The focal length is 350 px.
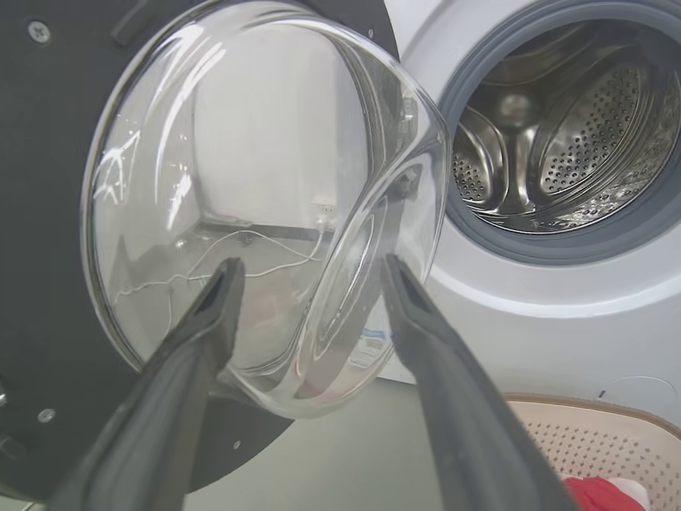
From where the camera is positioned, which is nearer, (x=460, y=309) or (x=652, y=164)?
(x=652, y=164)

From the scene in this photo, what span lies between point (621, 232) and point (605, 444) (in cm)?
31.0

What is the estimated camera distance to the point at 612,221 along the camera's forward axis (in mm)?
503

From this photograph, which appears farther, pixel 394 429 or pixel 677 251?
pixel 394 429

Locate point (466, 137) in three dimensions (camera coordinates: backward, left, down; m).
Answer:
(-0.801, -0.284, -0.269)

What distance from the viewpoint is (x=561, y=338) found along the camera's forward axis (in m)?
0.559

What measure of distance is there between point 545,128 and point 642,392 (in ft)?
1.750

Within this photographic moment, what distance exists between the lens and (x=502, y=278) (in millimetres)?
549

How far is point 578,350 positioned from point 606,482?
179 mm

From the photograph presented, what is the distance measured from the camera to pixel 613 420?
1.666 ft

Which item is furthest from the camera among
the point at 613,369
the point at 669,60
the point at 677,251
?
the point at 613,369

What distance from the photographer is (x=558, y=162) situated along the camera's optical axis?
2.594 ft

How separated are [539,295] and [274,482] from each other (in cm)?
51.7

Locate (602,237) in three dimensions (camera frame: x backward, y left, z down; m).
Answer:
(-0.497, -0.363, -0.025)

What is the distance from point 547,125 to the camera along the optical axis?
76.0cm

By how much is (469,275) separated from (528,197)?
420 millimetres

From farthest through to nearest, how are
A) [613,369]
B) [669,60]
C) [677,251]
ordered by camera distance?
[613,369], [677,251], [669,60]

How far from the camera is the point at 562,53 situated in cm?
67.4

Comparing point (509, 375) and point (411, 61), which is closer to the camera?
point (411, 61)

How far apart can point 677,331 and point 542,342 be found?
176mm

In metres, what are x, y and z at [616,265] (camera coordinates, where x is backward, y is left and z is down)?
(-0.501, -0.385, 0.014)

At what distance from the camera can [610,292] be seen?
0.519m

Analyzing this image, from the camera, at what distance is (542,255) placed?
0.519 metres
